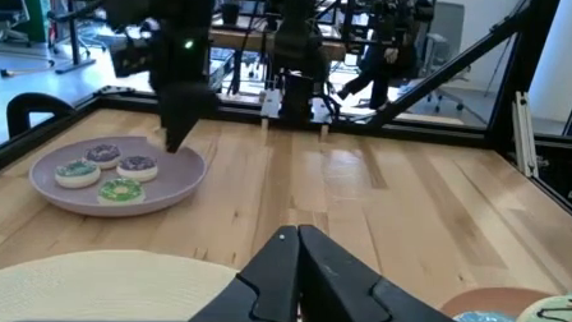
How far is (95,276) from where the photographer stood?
33.0 cm

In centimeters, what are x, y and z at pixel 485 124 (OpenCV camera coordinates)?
(38.8, -7.0, 82.8)

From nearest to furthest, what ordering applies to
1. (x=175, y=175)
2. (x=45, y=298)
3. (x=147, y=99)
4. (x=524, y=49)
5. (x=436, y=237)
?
(x=45, y=298), (x=436, y=237), (x=175, y=175), (x=524, y=49), (x=147, y=99)

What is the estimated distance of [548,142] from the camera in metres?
0.778

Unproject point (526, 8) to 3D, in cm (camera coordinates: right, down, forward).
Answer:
(37.7, -23.9, 67.6)

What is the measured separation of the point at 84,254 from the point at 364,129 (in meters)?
0.538

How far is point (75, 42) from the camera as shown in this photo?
15.589 ft

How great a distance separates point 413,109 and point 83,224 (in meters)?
0.678

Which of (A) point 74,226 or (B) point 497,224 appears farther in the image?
(B) point 497,224

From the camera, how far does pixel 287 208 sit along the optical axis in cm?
48.0

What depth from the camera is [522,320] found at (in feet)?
0.846

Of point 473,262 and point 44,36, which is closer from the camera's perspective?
point 473,262

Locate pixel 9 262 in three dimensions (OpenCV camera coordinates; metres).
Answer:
(-0.235, 0.086, 0.334)

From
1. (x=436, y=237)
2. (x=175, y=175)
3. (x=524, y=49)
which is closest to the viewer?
(x=436, y=237)

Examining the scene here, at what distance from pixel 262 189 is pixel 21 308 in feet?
0.959

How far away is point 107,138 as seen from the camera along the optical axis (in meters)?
0.556

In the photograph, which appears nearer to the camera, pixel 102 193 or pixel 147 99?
pixel 102 193

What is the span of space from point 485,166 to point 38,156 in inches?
26.31

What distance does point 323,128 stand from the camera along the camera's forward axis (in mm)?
745

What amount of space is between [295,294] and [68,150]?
521 millimetres

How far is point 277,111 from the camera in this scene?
2.499 ft

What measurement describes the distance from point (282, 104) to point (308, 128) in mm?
64

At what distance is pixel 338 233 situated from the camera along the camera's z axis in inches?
17.42
